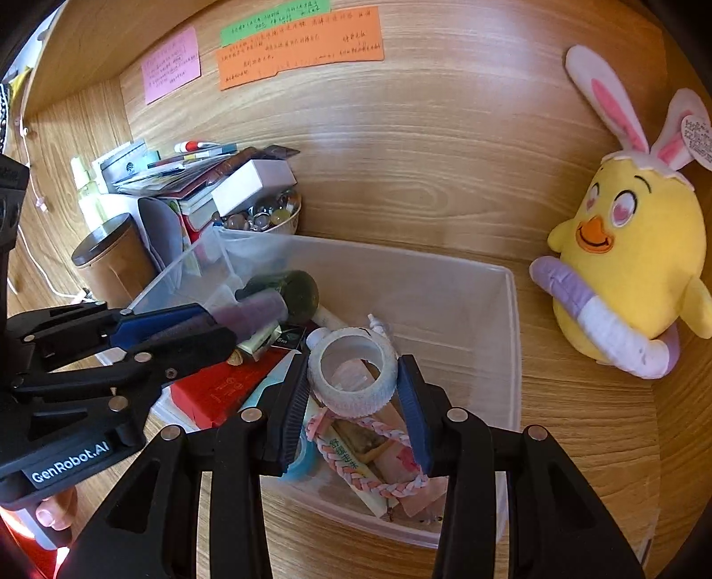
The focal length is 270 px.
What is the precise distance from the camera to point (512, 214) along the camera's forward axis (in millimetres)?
252

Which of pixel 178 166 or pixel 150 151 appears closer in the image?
pixel 178 166

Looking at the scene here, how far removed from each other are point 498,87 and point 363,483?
1.065 ft

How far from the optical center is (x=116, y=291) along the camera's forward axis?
0.658 feet

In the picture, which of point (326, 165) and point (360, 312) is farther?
point (326, 165)

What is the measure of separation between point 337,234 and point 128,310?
0.27 metres

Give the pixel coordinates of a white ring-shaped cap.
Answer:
(353,379)

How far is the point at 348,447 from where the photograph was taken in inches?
5.64

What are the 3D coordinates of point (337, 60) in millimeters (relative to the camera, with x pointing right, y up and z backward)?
(-13, 236, -201)

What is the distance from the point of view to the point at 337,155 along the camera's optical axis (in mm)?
280

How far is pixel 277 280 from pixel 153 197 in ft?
0.60

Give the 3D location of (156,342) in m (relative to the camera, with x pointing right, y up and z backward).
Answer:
(-0.082, -0.019, -0.093)

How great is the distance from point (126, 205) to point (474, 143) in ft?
1.24

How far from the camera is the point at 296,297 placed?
203 mm

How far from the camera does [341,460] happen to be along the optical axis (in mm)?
134

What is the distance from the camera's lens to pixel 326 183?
30.7cm

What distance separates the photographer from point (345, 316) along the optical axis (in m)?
0.24

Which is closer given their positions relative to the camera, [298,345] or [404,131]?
[298,345]
